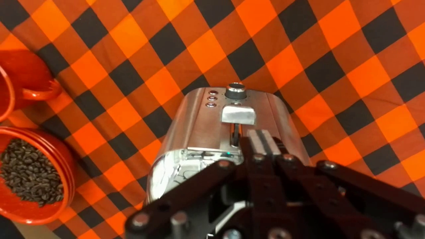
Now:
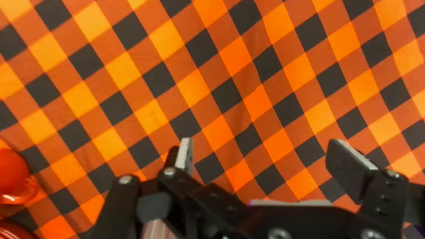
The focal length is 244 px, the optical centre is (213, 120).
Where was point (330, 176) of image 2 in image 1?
[409, 64]
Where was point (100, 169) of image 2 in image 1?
[121, 67]
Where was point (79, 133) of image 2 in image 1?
[95, 25]
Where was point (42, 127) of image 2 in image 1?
[55, 20]
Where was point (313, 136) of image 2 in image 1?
[391, 9]
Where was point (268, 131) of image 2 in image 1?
[326, 5]
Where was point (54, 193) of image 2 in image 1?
[78, 96]
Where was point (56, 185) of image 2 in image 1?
[79, 88]
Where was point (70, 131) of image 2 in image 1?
[84, 23]
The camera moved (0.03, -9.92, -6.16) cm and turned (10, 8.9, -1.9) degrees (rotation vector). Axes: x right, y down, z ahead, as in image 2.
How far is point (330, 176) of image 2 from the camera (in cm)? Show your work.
Same point in image 1: (409, 64)
Lens distortion: small
Without the rotation = (409, 64) rotated by (-10, -8.9, 1.9) degrees = (351, 116)
Shift in y = 116 - 176 = -60 px
Pixels from centre = 116 - 120 = -4 px
Depth = (focal length * move down - pixels from centre * move ahead) / shift = (244 * (-9.92) - (-4) * (-6.16)) / (-60) = (-2420.48 - 24.64) / (-60) = -2445.12 / (-60) = 40.8 cm
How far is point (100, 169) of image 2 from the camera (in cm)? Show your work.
Same point in image 1: (121, 67)
Lens distortion: small
Without the rotation = (121, 67) rotated by (-10, -8.9, 1.9) degrees = (79, 104)
Shift in y = 104 - 169 = -65 px
Pixels from centre = 104 - 120 = -16 px
Depth = (focal length * move down - pixels from centre * move ahead) / shift = (244 * (-9.92) - (-16) * (-6.16)) / (-65) = (-2420.48 - 98.56) / (-65) = -2519.04 / (-65) = 38.8 cm
